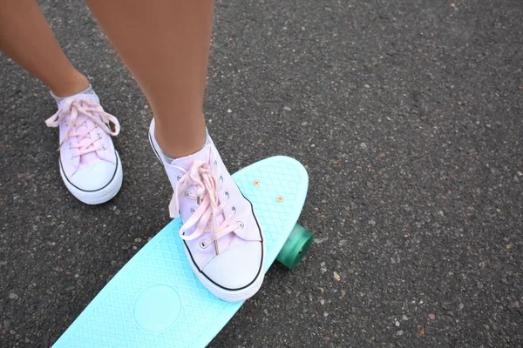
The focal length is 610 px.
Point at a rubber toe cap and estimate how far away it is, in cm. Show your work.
Position in the image: (236, 266)
Opposite edges: (209, 278), (262, 253)
Apparent size = √((262 - 209)² + (278 - 253)²) = 59 px
Real size ≈ 6.3 cm
Depth = focal length · real size / apparent size = 610 · 6.3 / 59 = 65.1 cm
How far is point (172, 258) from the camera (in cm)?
68.4
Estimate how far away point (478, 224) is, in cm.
77.7
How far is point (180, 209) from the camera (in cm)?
67.0
